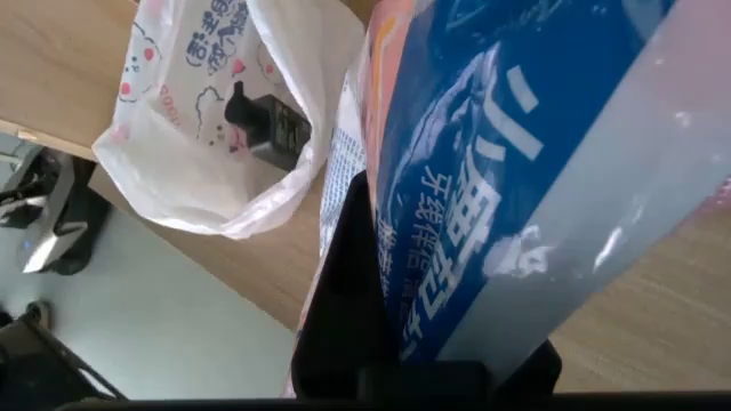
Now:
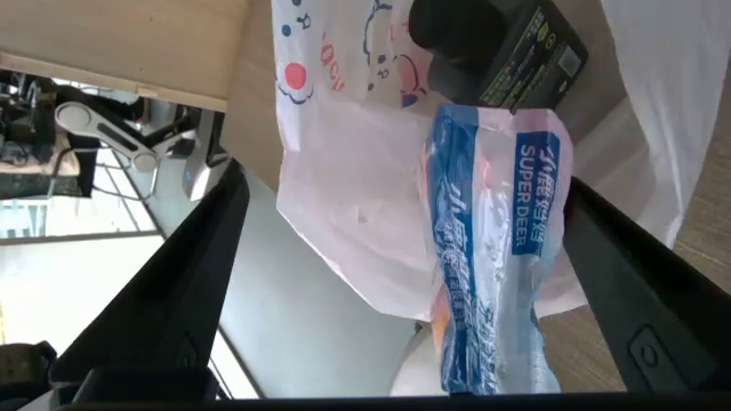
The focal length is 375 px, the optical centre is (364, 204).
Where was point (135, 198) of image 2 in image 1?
out of view
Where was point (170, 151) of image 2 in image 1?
[6, 218]
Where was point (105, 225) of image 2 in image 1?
out of view
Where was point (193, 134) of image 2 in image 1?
[42, 200]
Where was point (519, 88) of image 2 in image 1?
[275, 134]
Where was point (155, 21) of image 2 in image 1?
[48, 83]
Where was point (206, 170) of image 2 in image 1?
[51, 239]
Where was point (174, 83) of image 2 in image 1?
[54, 131]
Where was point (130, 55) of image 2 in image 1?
[19, 104]
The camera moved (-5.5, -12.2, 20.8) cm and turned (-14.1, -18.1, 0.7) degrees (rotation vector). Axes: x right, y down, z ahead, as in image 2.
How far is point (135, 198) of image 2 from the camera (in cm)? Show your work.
Same point in image 1: out of view, so can't triangulate
Depth ≈ 291.9 cm
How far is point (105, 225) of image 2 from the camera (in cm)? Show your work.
Same point in image 1: out of view, so can't triangulate
Depth ≈ 274.9 cm
